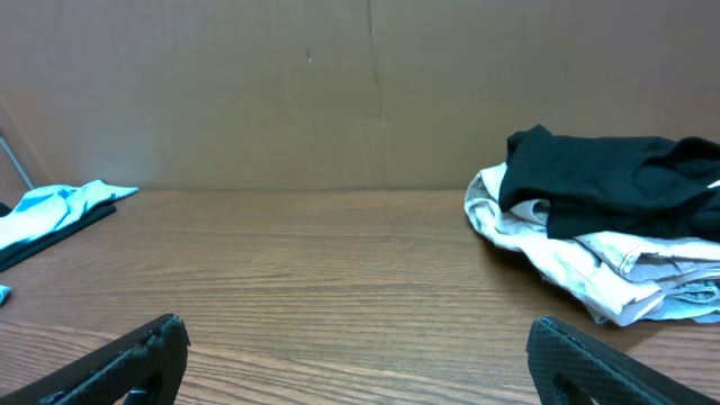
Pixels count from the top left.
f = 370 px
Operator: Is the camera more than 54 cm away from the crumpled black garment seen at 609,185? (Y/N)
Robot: N
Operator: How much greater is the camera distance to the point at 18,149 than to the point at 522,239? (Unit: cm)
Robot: 47.0
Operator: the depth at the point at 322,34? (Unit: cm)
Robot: 53.7
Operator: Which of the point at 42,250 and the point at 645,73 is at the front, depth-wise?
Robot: point at 645,73
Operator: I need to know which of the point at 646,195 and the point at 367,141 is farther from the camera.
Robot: point at 367,141
